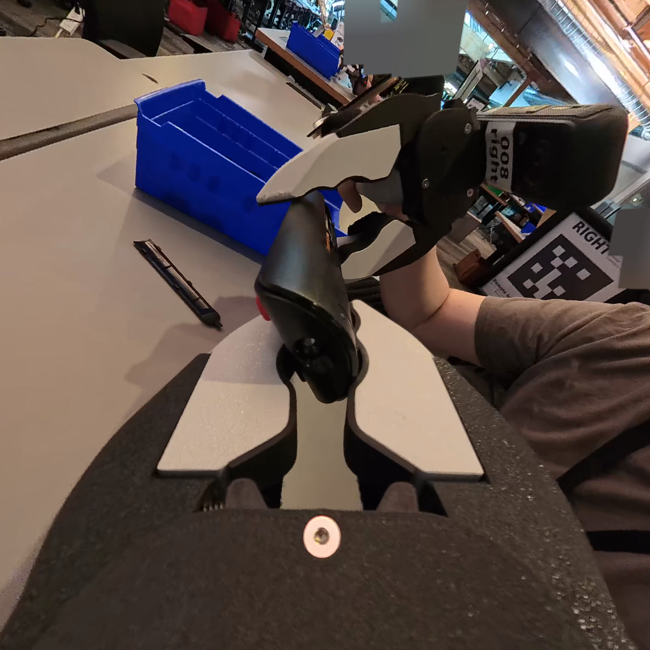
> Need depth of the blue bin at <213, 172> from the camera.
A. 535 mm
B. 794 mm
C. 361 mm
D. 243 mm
C. 361 mm
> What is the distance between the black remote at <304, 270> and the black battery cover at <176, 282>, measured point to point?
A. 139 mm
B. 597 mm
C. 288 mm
C. 288 mm
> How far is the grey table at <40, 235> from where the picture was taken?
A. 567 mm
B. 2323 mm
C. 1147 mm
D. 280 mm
D. 280 mm
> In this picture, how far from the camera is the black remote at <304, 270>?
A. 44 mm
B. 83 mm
B. 83 mm
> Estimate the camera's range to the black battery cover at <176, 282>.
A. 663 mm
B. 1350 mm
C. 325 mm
C. 325 mm
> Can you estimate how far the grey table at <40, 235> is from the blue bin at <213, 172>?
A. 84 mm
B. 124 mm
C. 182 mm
C. 182 mm
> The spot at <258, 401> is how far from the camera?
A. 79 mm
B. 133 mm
A. 79 mm
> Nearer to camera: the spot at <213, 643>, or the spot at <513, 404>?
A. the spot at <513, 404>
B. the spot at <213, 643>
B. the spot at <213, 643>
